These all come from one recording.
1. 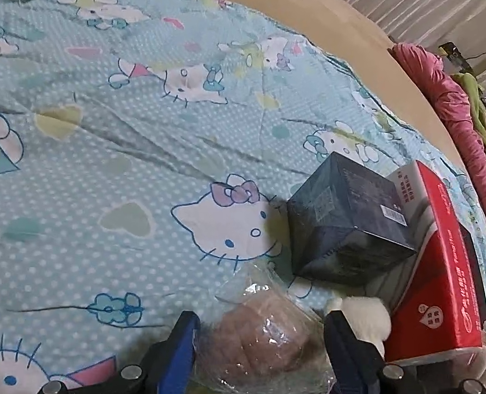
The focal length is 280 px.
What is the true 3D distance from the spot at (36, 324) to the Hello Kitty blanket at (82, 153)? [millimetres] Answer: 109
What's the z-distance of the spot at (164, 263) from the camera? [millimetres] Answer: 156
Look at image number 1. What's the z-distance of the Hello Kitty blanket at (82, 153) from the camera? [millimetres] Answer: 165
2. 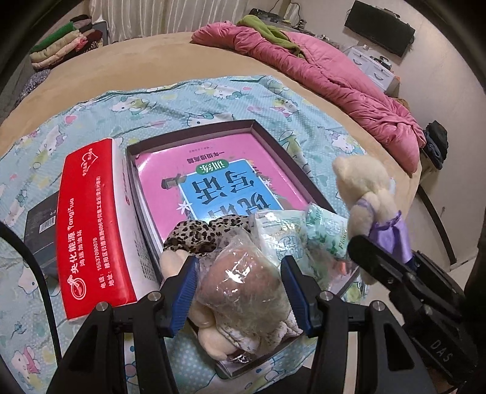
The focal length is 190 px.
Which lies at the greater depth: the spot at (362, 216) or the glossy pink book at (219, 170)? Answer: glossy pink book at (219, 170)
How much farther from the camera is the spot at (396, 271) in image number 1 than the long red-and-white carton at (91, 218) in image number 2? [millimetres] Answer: 90
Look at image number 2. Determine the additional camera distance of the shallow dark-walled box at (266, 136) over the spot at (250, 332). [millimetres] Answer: 182
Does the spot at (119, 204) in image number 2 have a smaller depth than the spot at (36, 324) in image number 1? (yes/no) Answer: No.
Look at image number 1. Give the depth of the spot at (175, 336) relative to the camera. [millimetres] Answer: 94
